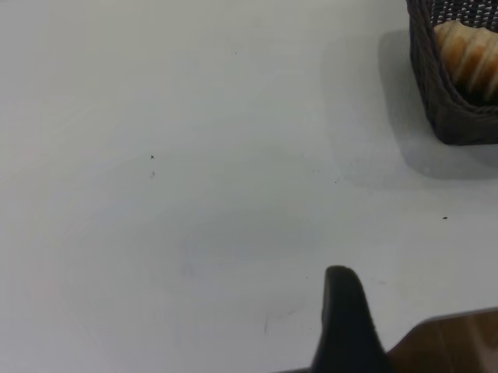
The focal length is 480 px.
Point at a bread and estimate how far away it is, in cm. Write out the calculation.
Location: (469, 50)
Endpoints: (466, 26), (466, 89)
Span in the image = 89 - 26 = 63 px
Physical span ≈ 6.0 cm
Depth = focal length · physical span / span in the image = 480 · 6.0 / 63 = 45.7 cm
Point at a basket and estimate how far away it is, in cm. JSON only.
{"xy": [462, 120], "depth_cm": 41.2}
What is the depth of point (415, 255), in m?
0.44
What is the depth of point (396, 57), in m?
0.55
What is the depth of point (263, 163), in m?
0.50
